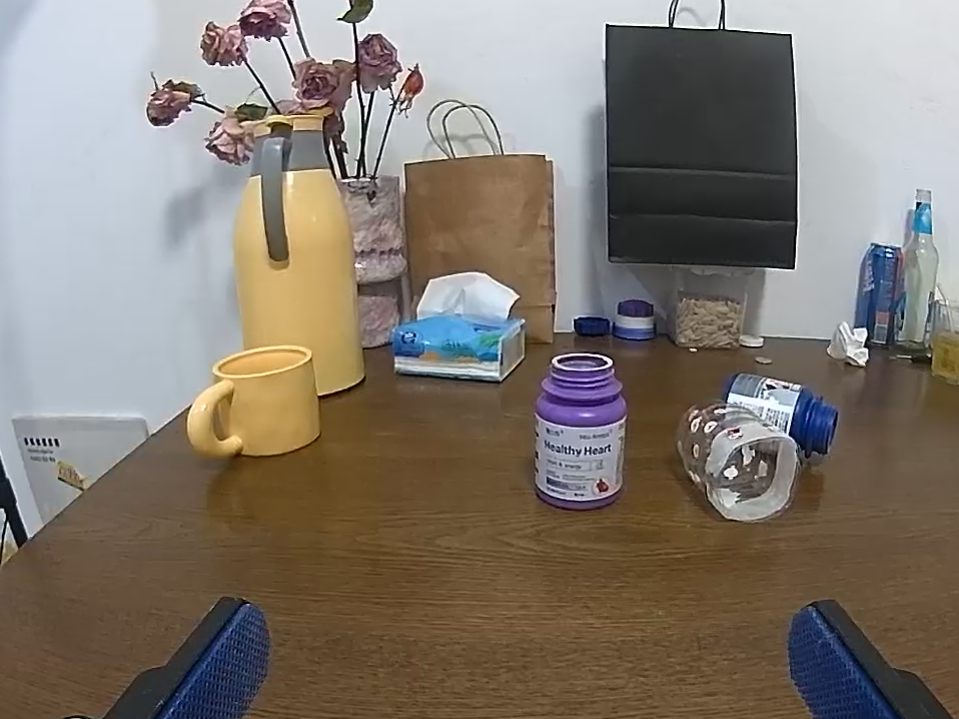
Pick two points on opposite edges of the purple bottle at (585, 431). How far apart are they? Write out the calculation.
Physical size ≈ 6.0 cm
Endpoints: (534, 430), (624, 432)
Size in the image = √((624 - 534)² + (432 - 430)²) = 90 px
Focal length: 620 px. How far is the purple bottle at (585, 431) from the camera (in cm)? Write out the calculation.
Depth = focal length · physical size / size in the image = 620 · 6.0 / 90 = 41.3 cm
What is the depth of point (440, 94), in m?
0.793
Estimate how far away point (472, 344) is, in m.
0.674
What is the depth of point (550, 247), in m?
0.831
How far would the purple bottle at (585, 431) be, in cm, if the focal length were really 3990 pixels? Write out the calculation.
Depth = focal length · physical size / size in the image = 3990 · 6.0 / 90 = 266.0 cm
